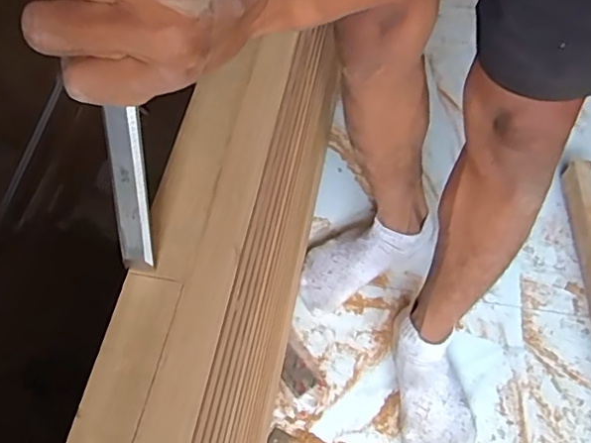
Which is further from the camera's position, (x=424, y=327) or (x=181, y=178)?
(x=424, y=327)

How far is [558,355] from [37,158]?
101.5 cm

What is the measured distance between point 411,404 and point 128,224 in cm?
66.4

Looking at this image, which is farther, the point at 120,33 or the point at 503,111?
the point at 503,111

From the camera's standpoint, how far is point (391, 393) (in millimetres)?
884

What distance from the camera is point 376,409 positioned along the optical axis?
2.864 ft

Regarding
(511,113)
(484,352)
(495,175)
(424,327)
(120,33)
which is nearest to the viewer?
(120,33)

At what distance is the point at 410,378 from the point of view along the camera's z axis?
2.728ft

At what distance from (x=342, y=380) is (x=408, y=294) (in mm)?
193

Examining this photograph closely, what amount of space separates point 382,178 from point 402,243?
0.16 metres

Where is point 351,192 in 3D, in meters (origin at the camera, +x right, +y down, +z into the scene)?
(0.105, -0.052, 1.111)

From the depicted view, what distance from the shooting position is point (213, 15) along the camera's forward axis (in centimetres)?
23.0

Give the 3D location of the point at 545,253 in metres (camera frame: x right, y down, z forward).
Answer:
(0.442, 0.060, 1.036)

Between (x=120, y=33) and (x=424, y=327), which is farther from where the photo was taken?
(x=424, y=327)

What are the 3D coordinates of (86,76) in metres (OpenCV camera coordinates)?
(-0.084, -0.058, 0.228)

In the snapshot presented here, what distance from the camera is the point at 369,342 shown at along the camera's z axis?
3.059 ft

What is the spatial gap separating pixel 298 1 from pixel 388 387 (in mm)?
734

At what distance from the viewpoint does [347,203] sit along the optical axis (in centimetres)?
110.4

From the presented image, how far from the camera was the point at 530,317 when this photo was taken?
969mm

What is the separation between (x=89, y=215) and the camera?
104.4cm

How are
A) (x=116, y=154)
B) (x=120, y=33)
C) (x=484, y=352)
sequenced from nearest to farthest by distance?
(x=120, y=33) → (x=116, y=154) → (x=484, y=352)

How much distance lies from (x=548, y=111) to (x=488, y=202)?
14.0 centimetres

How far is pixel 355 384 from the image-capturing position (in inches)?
35.13
